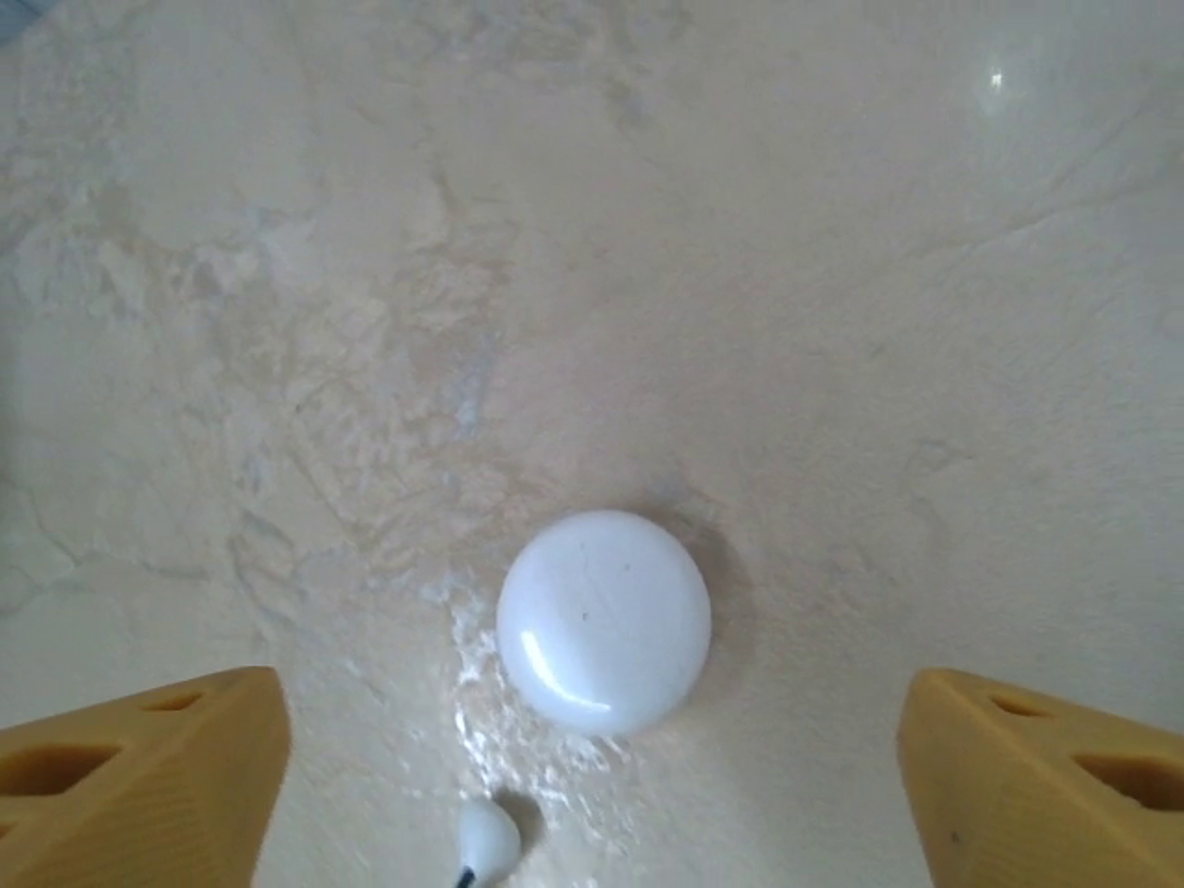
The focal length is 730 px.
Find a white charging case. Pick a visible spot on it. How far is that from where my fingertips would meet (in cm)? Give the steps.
Where the fingertips would meet: pixel (592, 702), depth ≈ 9.4 cm
White charging case: pixel (604, 622), depth ≈ 15.7 cm
Ahead = object depth − fingertip depth = 15.7 − 9.4 = 6.3 cm
Right of the fingertips ≈ 0.3 cm
Down from the fingertips ≈ 0.5 cm
Distance = √(ahead² + right² + down²) = √(6.3² + 0.3² + 0.5²) = 6.3 cm
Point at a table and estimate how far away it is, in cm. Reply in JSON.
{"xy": [870, 259], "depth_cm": 18.2}
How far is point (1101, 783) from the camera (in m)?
0.065
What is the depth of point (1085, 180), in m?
0.170
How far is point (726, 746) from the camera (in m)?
0.161
